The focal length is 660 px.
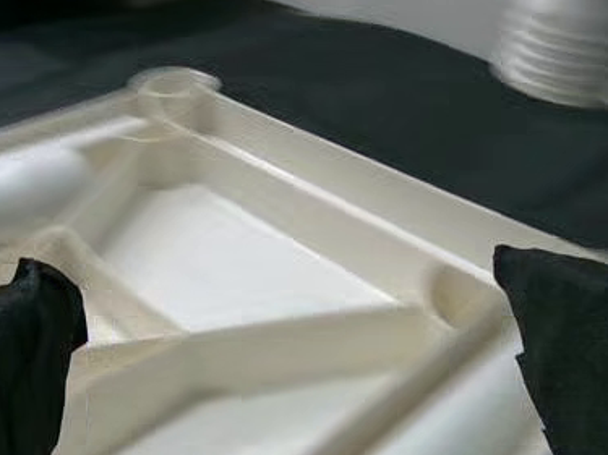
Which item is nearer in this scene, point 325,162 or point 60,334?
point 60,334

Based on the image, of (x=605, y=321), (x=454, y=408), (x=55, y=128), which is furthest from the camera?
(x=55, y=128)

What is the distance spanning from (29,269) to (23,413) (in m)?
0.024

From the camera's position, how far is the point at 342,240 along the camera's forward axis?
340mm

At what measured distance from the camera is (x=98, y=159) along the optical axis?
0.375m

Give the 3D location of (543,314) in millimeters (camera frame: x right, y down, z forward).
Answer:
(33, 12, 94)

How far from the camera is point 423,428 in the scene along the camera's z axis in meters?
0.221

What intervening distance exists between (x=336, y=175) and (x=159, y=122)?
5.14 inches

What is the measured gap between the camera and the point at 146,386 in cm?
24.2

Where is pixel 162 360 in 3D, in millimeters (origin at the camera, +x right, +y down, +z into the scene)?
(-53, 50, 247)

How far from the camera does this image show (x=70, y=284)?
98 millimetres

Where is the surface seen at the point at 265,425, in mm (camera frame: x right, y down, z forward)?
(-14, 73, 245)

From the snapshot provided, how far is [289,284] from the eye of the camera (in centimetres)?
32.1

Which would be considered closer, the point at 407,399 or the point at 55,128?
the point at 407,399

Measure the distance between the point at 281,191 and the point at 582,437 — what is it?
290mm

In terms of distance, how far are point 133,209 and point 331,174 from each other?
11.5 cm

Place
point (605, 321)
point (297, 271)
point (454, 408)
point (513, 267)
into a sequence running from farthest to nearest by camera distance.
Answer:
point (297, 271) → point (454, 408) → point (513, 267) → point (605, 321)

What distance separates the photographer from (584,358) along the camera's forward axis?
8.5 centimetres

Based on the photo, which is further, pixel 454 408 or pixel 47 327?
pixel 454 408

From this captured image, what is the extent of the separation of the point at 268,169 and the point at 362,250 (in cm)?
8.5

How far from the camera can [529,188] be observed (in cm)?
40.2

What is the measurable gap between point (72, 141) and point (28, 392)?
13.60 inches

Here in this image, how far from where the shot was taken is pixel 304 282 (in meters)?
0.321
